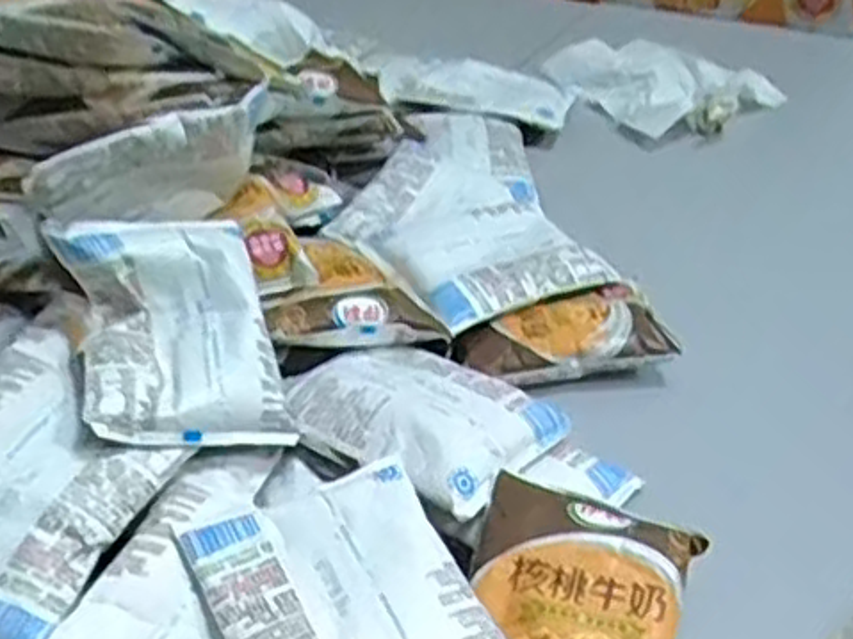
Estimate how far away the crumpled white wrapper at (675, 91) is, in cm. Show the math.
Edge pixels: (560, 49), (772, 108)
Real size ≈ 18.2 cm
Size in the image = √((772 − 560)² + (108 − 49)²) = 220 px
Focal length ≈ 1010 px
Distance = focal length × real size / size in the image = 1010 × 18.2 / 220 = 83.6 cm
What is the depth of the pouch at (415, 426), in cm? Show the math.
Edge pixels: (287, 384), (568, 431)
Real size ≈ 13.7 cm
Size in the image = √((568 − 287)² + (431 − 384)²) = 285 px
Distance = focal length × real size / size in the image = 1010 × 13.7 / 285 = 48.6 cm
